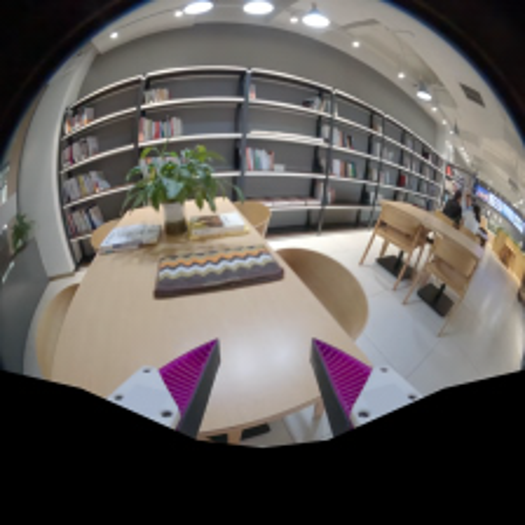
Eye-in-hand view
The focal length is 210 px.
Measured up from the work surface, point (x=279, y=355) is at 0 centimetres.
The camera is 34 centimetres above the work surface.
